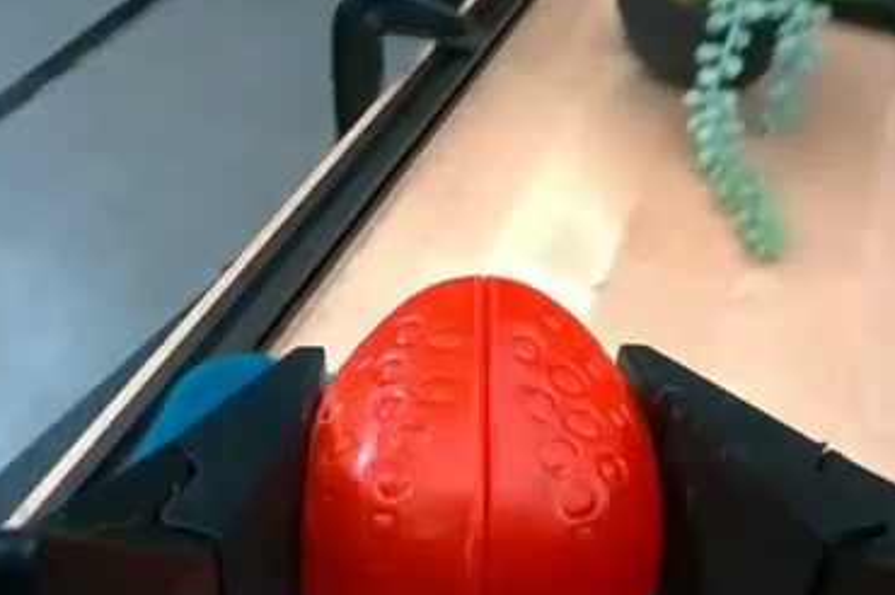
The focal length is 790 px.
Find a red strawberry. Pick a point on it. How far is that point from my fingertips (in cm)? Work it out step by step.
Where the fingertips would meet: at (476, 384), depth: about 11.0 cm
Red strawberry: at (484, 470), depth: about 7.5 cm
Forward = object depth - fingertip depth = 7.5 - 11.0 = -3.5 cm
Right of the fingertips: about -0.2 cm
Down from the fingertips: about 0.2 cm
Distance = sqrt(forward^2 + right^2 + down^2) = sqrt((-3.5)^2 + (-0.2)^2 + 0.2^2) = 3.5 cm
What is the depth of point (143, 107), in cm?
173.4
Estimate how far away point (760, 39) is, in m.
0.352
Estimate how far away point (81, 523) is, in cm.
6.0
